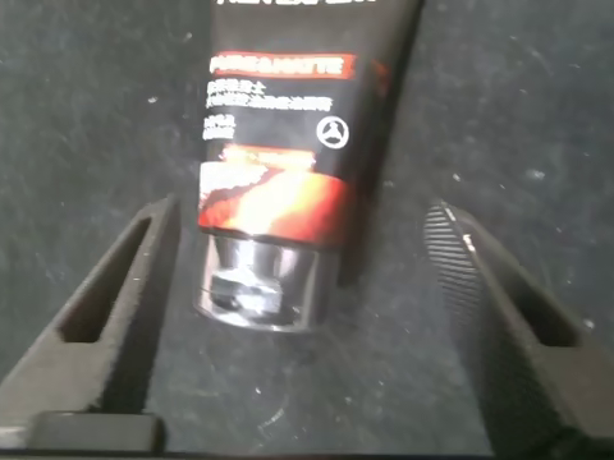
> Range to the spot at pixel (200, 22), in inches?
That's 6.5 inches.
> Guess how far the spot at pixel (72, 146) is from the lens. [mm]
Roughly 191 millimeters.
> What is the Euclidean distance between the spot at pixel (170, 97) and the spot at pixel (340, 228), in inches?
They're about 3.8 inches apart.
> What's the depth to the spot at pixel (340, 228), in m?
Maybe 0.138 meters.
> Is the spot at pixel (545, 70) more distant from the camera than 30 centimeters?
No
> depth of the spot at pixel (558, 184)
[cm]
Roughly 14.4 centimeters.
